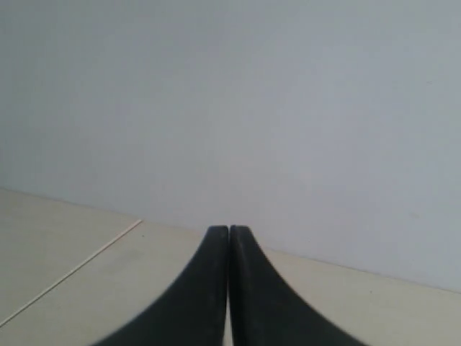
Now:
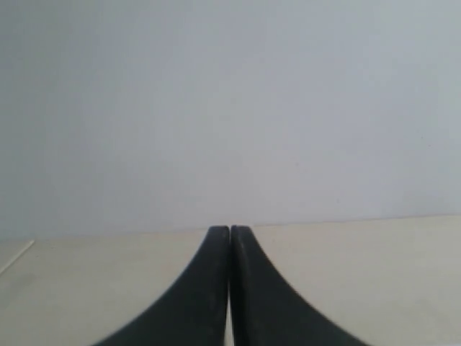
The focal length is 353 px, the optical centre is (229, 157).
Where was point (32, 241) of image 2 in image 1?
[139, 221]
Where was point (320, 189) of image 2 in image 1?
[436, 252]
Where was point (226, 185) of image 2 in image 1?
[330, 219]
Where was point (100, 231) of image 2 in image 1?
[198, 229]
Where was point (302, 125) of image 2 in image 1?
[433, 177]
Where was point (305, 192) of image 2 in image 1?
[418, 250]
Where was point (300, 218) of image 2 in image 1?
[404, 276]
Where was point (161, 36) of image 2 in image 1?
[304, 61]
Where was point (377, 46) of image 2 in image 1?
out of view
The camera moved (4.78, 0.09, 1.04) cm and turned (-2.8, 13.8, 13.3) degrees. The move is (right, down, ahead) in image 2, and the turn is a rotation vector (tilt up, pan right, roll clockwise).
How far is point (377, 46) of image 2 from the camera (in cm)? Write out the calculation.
Match in image 1: out of view, so can't triangulate
Estimated depth ≈ 58.0 cm
